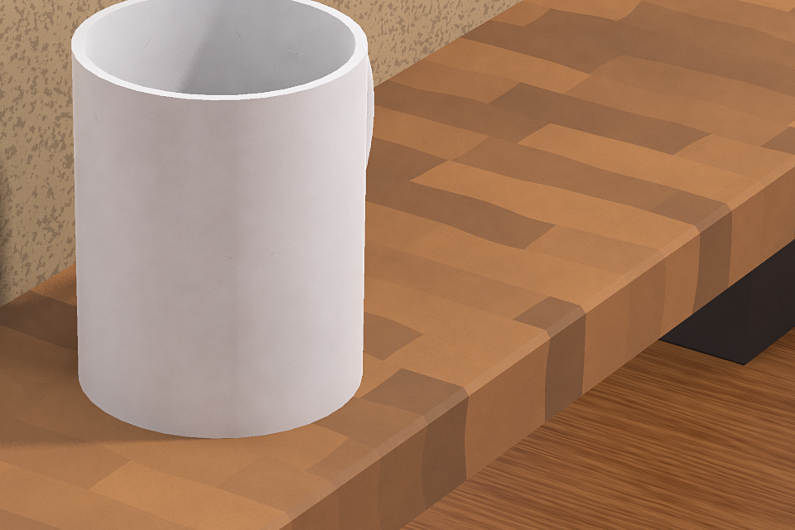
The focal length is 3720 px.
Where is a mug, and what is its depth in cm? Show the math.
Location: (220, 212)
Edge pixels: (75, 219), (364, 219)
Span in the image = 364 - 75 = 289 px
Actual span ≈ 7.6 cm
Distance = focal length · actual span / span in the image = 3720 · 7.6 / 289 = 97.8 cm
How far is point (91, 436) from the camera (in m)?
0.974
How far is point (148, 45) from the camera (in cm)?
99.9
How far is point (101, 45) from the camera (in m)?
0.985
